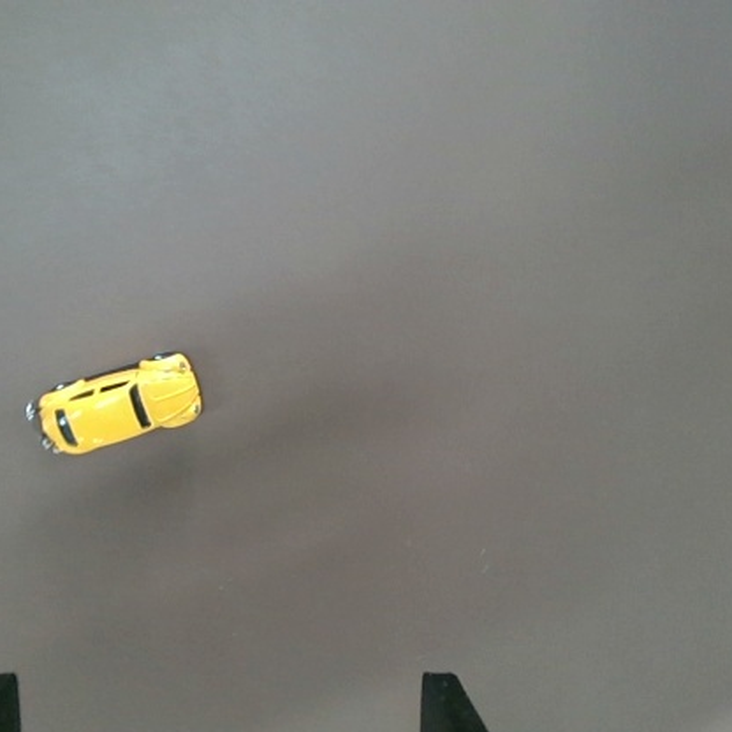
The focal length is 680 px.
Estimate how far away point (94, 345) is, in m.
0.454
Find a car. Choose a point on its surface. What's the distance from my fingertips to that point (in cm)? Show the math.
Where the fingertips would meet: pixel (223, 687), depth ≈ 16.4 cm
Car: pixel (118, 403), depth ≈ 43.3 cm
Ahead = object depth − fingertip depth = 43.3 − 16.4 = 26.9 cm
Right of the fingertips ≈ -8.3 cm
Down from the fingertips ≈ -7.9 cm
Straight-line distance = √(ahead² + right² + down²) = √(26.9² + (-8.3)² + (-7.9)²) = 29.2 cm
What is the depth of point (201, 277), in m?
0.447
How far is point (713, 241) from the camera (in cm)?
47.7
